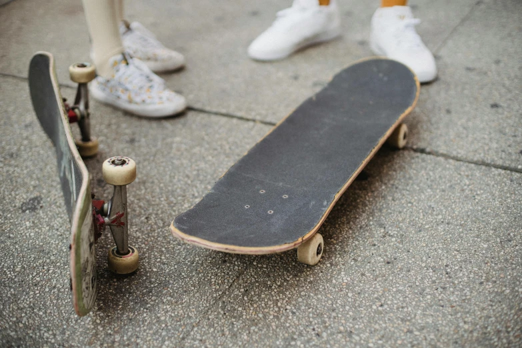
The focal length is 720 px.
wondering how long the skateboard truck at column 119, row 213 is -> 0.23 m
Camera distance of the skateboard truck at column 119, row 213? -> 1.45 m
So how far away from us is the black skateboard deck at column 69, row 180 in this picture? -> 1.54 m
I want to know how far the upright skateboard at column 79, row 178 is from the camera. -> 1.39 m
